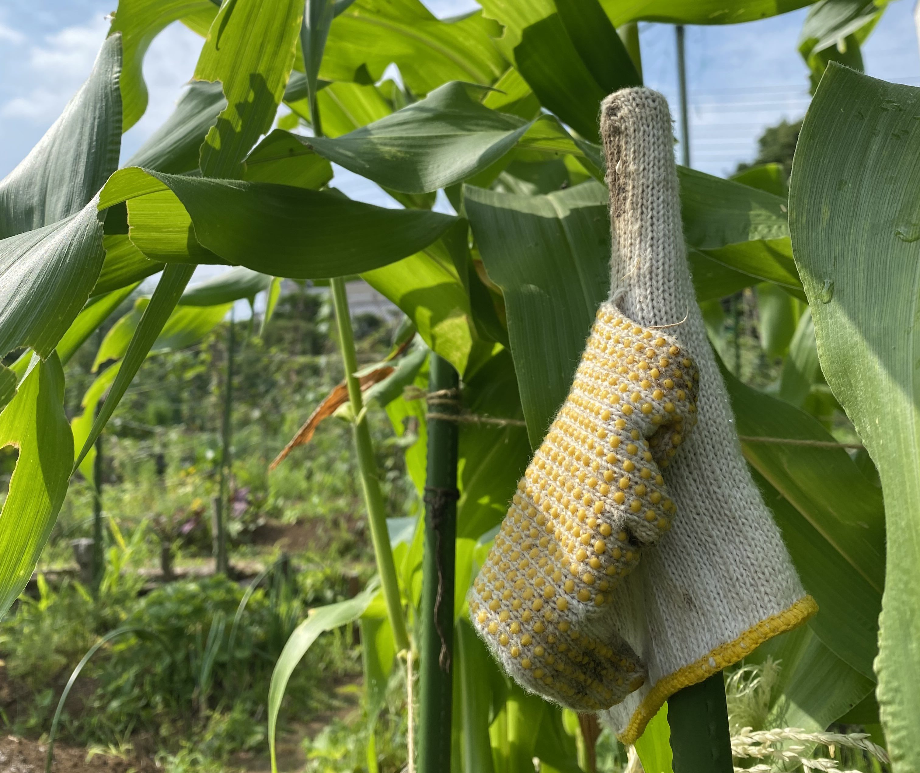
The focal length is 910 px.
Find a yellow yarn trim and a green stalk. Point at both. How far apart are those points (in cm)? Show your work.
Yellow yarn trim: pixel (715, 663), depth: about 34.6 cm
Green stalk: pixel (368, 470), depth: about 62.8 cm
Offset in the image plane: about 16.7 cm
Depth offset = 62.8 - 34.6 = 28.2 cm
Distance = sqrt(offset in the image plane^2 + depth offset^2) = sqrt(16.7^2 + 28.2^2) = 32.8 cm
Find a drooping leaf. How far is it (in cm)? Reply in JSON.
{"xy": [266, 225], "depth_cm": 42.1}
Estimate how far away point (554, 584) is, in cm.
35.2
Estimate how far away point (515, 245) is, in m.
0.488
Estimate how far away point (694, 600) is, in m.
0.354
